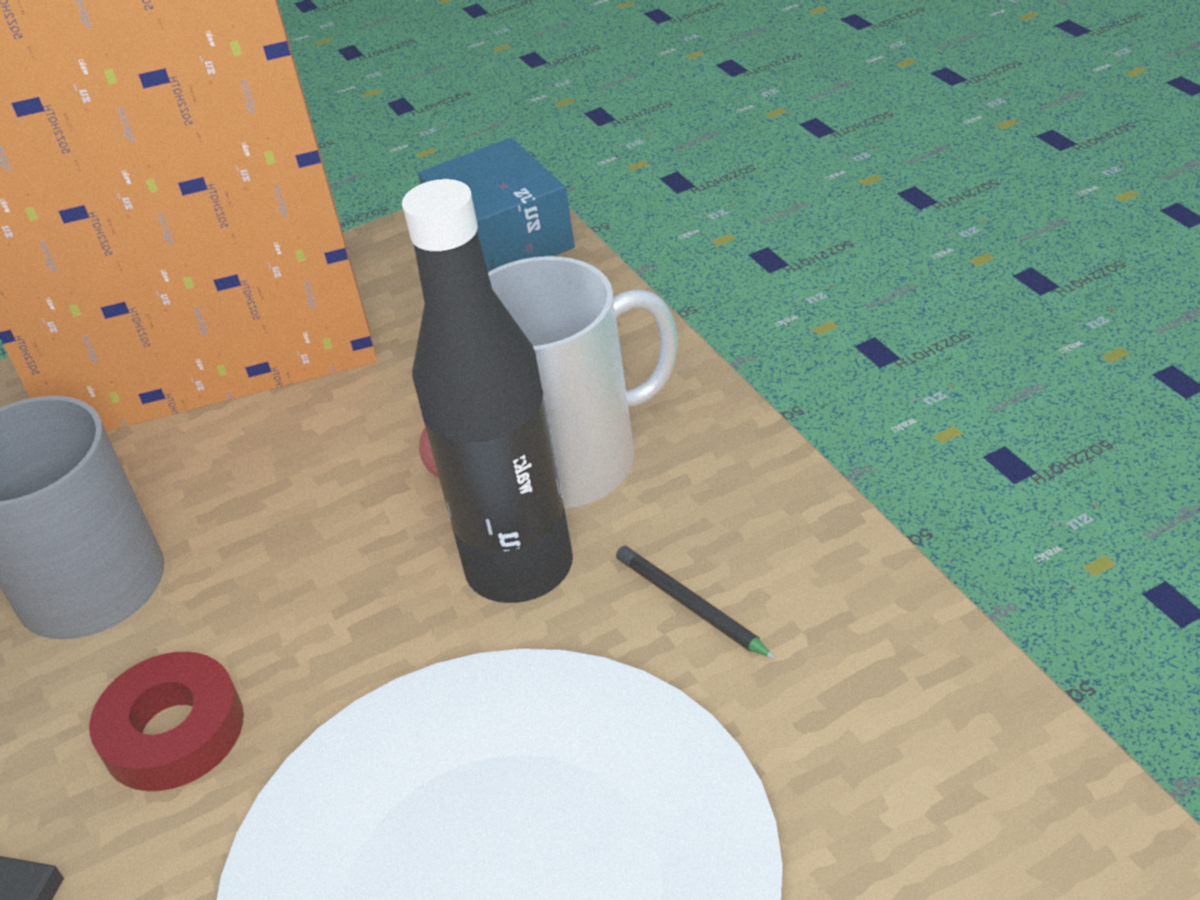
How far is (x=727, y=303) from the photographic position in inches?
83.16

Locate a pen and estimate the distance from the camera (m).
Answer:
[692, 601], 0.726 m

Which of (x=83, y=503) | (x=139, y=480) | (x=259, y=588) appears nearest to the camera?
(x=83, y=503)

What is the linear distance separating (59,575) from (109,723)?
0.292 feet

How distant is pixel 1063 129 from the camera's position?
7.732 feet

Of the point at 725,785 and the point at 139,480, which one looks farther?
the point at 139,480

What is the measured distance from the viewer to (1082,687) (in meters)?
1.534

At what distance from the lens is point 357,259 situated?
1.010m

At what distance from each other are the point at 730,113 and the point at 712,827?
6.736 feet

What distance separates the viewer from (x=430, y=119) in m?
2.632

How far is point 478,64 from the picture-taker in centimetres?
277.2

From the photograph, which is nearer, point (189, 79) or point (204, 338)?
point (189, 79)

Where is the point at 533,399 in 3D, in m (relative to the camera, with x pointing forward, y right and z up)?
(0.679, -0.032, 0.024)

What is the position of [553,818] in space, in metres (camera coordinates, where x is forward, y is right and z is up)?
(0.646, -0.021, -0.167)

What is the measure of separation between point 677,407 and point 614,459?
76mm

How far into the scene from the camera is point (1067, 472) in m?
1.774

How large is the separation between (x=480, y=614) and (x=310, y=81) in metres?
2.266

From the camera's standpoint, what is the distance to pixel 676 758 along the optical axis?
2.137 feet
